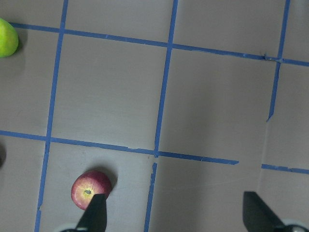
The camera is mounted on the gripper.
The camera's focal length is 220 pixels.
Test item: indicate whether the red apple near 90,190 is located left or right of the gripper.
left
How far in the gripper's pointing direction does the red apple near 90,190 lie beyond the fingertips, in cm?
roughly 26.1 cm
